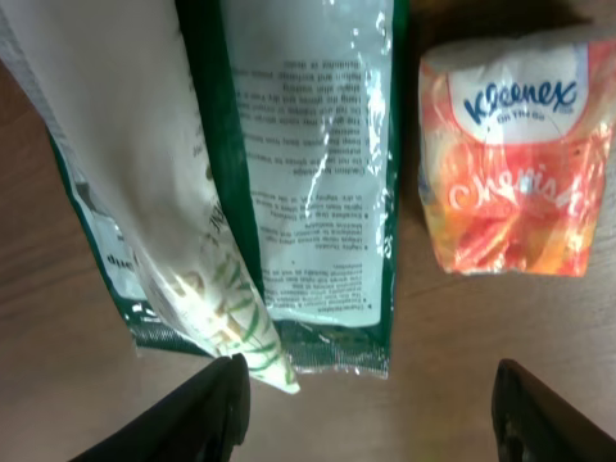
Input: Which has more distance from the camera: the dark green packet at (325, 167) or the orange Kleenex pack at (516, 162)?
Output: dark green packet
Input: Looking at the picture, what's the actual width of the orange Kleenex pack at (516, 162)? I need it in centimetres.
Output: 5.4
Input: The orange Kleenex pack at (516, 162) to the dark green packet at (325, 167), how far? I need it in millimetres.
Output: 63
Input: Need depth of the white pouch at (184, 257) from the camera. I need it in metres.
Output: 0.119
